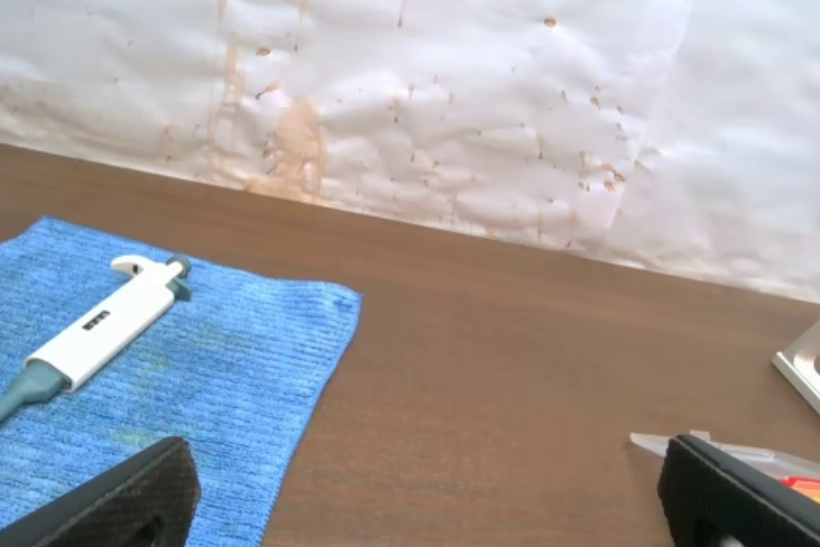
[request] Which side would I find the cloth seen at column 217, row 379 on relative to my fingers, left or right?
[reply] Left.
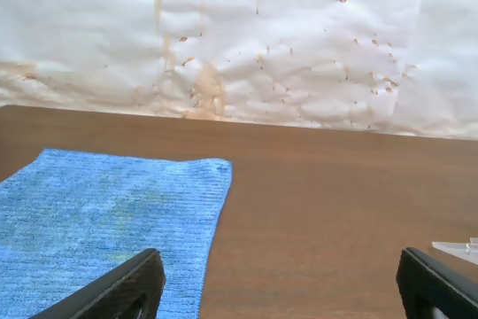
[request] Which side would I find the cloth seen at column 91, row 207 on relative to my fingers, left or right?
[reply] Left.
